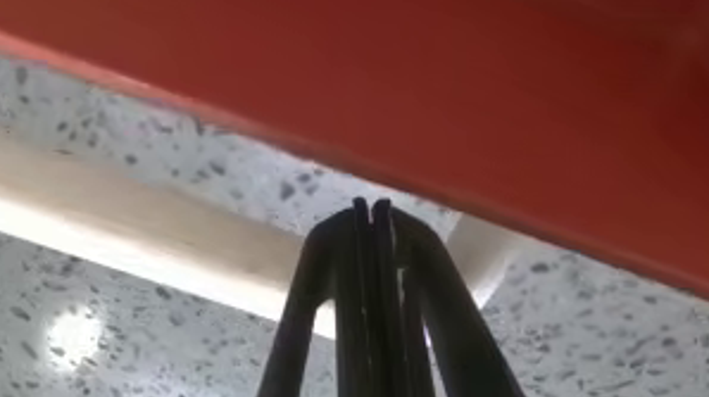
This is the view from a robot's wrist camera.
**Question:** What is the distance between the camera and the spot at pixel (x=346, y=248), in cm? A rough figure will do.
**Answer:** The depth is 12 cm.

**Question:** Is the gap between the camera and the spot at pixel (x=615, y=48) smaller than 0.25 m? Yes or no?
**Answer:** yes

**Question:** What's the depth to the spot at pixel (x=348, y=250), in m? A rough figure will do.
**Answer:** Depth: 0.12 m.

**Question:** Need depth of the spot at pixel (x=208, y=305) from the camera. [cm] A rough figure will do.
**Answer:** Approximately 18 cm.

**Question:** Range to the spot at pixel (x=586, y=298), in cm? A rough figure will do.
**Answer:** 17 cm from the camera.

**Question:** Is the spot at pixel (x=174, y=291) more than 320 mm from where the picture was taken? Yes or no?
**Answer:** no

